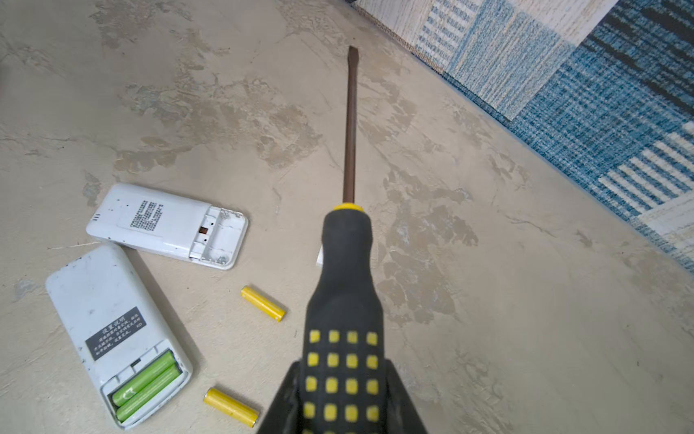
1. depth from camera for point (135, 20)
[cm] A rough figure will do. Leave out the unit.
37
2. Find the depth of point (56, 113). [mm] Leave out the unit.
291
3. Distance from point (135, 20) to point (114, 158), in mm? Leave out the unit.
220
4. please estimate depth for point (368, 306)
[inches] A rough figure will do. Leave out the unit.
3
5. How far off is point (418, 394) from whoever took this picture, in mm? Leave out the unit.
239
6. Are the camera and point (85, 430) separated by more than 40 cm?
No
